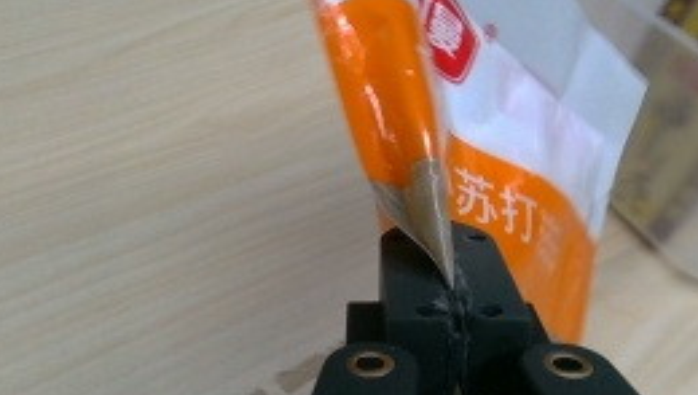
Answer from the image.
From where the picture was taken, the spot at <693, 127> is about 0.21 meters away.
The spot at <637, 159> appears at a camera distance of 0.24 meters.
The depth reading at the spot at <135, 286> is 0.22 meters.
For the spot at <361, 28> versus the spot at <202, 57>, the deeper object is the spot at <202, 57>.
